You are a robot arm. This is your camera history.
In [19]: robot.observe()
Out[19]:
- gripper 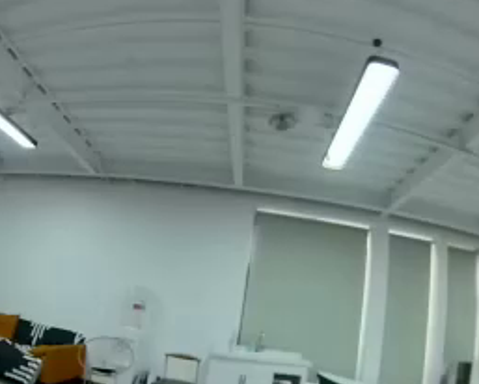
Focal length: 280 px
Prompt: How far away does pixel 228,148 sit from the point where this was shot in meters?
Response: Around 3.06m

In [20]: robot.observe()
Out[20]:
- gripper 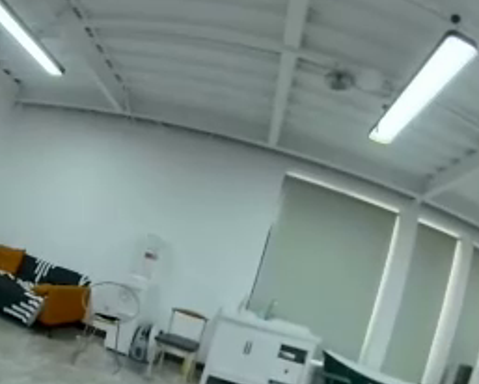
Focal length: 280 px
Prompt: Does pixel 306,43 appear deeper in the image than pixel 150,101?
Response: No

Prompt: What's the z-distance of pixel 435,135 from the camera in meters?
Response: Around 2.35m

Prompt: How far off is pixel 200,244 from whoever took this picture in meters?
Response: Around 3.04m

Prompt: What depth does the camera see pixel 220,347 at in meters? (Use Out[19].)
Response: Around 2.75m

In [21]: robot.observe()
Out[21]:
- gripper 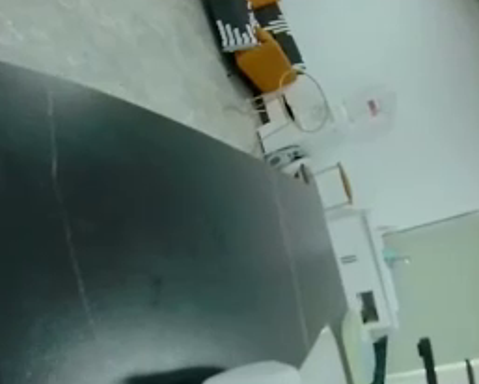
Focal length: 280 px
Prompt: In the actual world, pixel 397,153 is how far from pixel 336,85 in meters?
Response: Around 0.89m

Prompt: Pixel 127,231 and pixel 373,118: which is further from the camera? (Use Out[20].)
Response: Pixel 127,231

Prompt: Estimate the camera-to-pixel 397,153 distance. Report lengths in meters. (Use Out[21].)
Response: Around 2.48m

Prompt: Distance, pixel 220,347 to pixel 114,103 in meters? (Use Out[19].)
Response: Around 2.68m

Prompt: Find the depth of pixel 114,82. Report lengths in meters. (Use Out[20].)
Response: Around 3.02m

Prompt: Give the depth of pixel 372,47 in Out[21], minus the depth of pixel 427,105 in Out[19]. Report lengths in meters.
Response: 0.64m

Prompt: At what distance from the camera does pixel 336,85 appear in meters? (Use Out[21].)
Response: Around 2.77m

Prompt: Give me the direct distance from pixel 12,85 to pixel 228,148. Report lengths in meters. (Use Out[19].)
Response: Around 2.07m

